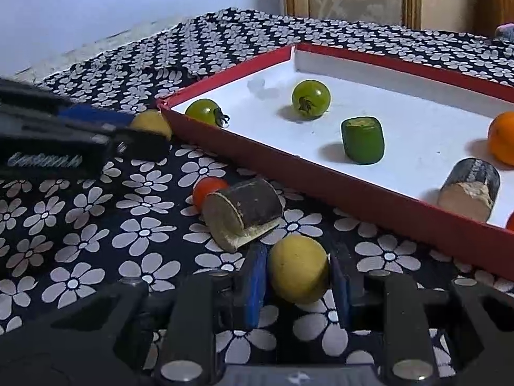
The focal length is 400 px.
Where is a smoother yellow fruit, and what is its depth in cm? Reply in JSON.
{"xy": [297, 266], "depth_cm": 13.0}
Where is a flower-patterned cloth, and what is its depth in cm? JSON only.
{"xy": [42, 255], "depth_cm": 20.6}
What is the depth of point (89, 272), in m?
0.193
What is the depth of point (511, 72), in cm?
46.0
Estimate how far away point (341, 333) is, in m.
0.160
